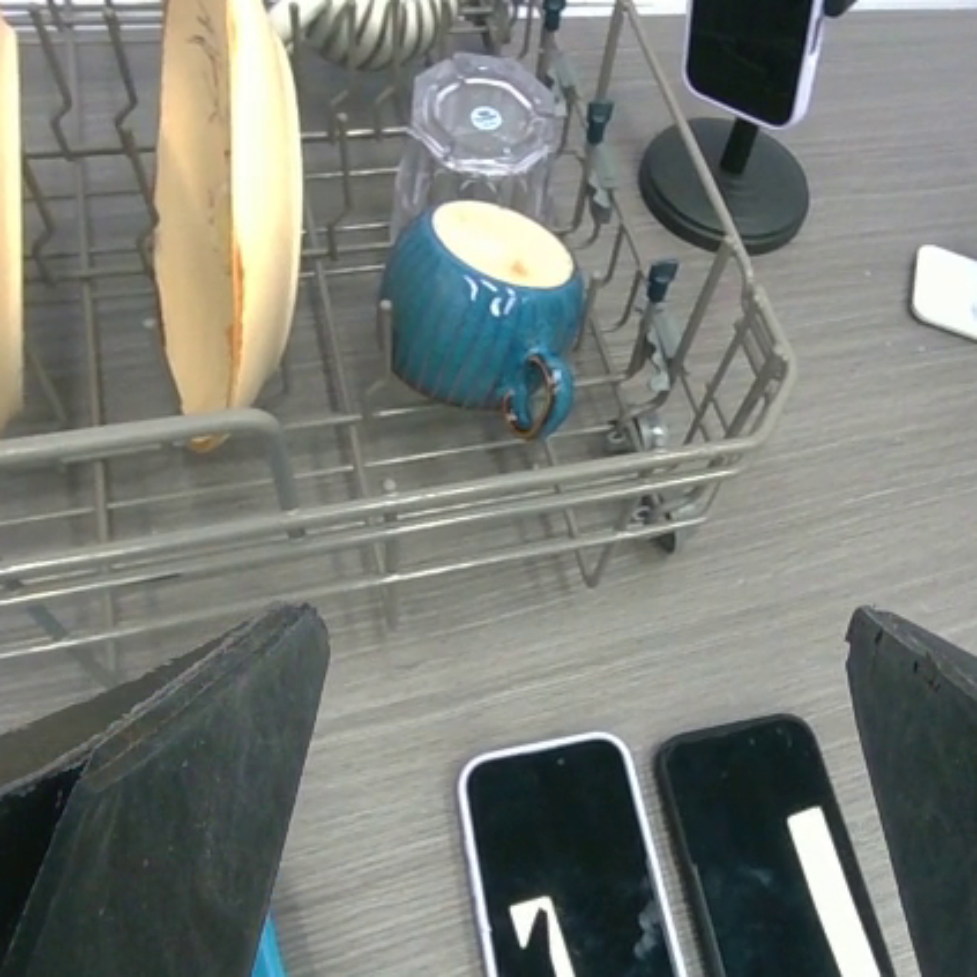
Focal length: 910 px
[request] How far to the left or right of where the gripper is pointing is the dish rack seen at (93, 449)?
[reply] Best guess: 11.3 centimeters to the left.
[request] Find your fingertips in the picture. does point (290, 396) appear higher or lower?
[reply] In the picture, point (290, 396) appears higher than the fingertips.
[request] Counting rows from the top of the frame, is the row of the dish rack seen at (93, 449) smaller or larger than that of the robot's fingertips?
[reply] The row number is smaller for the dish rack seen at (93, 449).
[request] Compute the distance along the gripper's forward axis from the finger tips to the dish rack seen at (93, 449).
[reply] The dish rack seen at (93, 449) is 6.2 centimeters ahead.
